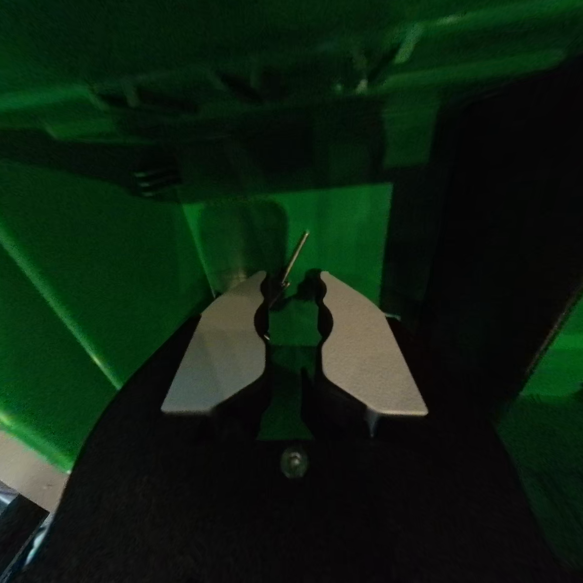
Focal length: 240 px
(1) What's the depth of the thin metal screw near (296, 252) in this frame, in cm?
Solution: I'd say 13.5 cm.
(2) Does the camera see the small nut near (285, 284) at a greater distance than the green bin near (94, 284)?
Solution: yep
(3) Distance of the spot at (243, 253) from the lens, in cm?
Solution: It's about 14.3 cm away.
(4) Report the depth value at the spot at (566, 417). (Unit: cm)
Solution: About 16.7 cm from the camera.
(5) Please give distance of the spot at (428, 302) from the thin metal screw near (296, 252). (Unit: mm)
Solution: Approximately 79 mm.
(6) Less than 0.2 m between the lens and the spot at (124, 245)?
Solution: yep
